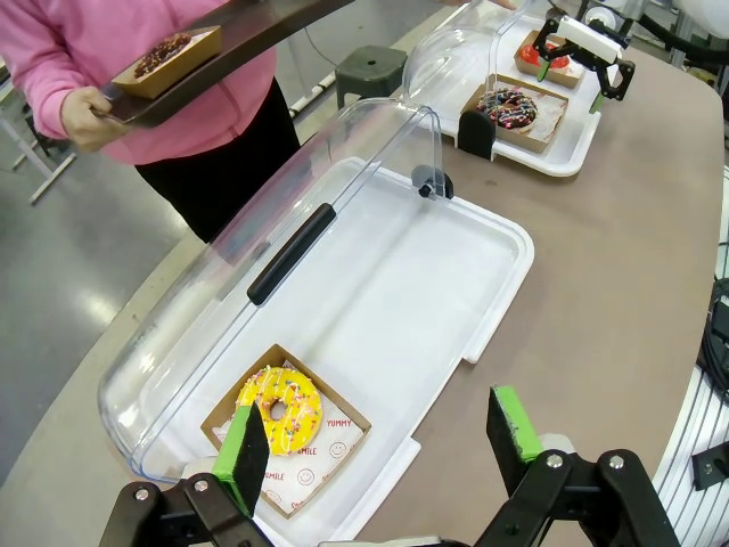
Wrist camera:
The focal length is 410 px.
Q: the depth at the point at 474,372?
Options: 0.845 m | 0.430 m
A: 0.430 m
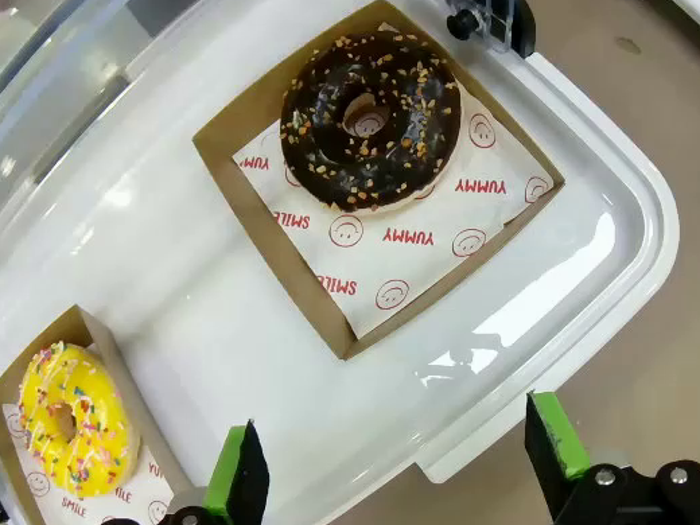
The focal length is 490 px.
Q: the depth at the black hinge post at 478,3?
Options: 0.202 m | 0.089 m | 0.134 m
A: 0.202 m
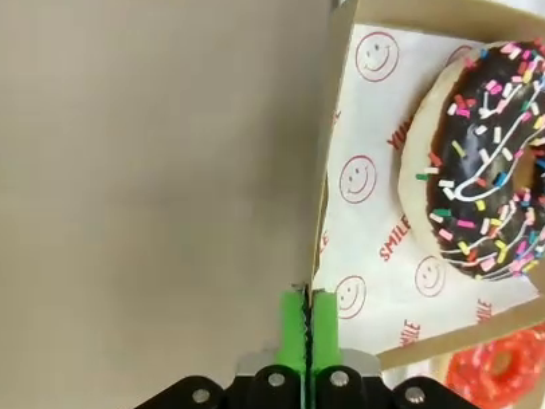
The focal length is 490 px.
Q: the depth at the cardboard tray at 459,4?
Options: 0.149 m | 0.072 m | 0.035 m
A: 0.149 m
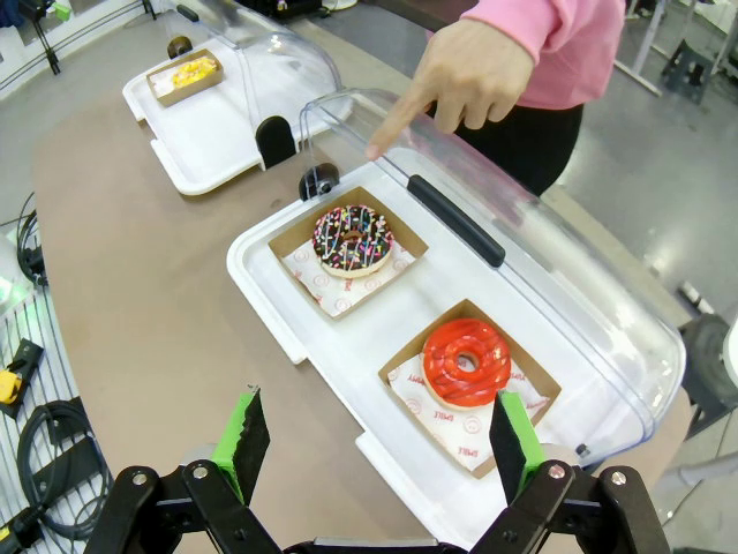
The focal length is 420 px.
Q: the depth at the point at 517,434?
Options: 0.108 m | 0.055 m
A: 0.108 m
